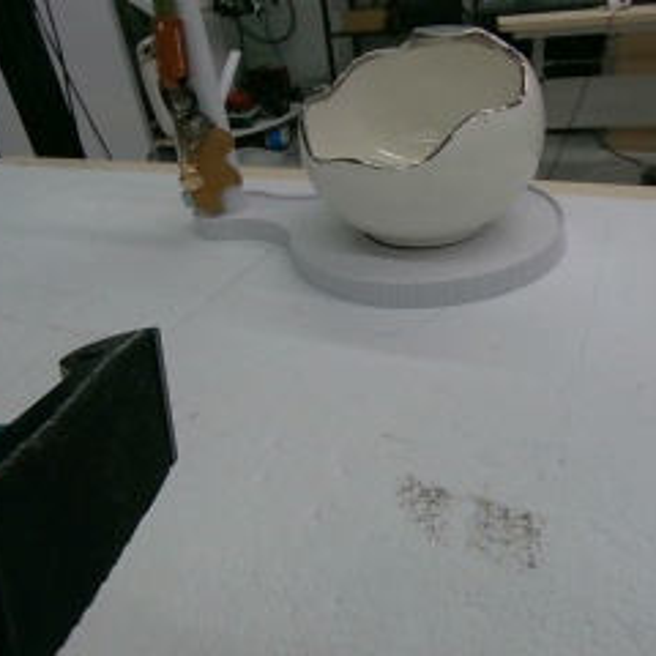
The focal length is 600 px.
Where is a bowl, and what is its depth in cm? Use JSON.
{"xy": [422, 129], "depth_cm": 38.0}
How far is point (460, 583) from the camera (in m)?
0.176
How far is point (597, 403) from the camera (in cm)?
23.7
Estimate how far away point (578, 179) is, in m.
2.199
